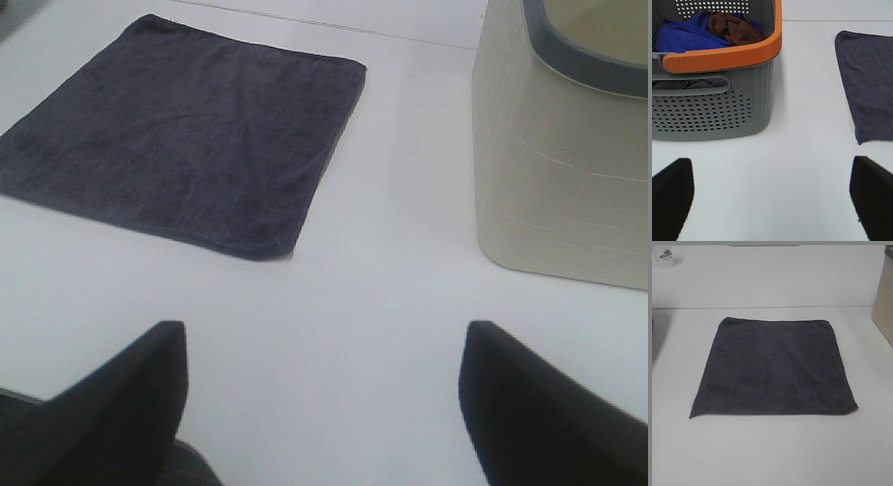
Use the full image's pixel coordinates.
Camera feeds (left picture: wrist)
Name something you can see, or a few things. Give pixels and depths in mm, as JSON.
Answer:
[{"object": "ribbed beige bin", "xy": [561, 193], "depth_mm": 355}]

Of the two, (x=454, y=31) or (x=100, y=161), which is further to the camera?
(x=454, y=31)

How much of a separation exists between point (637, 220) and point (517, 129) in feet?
0.35

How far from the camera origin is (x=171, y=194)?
1.593ft

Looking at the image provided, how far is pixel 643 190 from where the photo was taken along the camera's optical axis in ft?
1.11

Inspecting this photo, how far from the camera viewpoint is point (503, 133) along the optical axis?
15.49 inches

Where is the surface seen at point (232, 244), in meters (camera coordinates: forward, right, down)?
(0.449, -0.081, 0.017)

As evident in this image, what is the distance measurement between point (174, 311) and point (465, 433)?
235 mm

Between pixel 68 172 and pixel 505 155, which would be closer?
pixel 505 155

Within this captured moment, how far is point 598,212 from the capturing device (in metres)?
0.36

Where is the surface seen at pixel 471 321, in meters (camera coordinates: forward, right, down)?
(0.401, 0.116, 0.076)

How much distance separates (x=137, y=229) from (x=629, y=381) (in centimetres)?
41.7

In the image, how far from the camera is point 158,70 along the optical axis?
2.028 ft

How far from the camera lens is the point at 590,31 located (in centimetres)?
58.4

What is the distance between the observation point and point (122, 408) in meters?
0.09

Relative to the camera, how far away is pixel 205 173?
0.51 m

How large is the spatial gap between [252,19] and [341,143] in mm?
282

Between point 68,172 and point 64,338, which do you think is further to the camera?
point 68,172
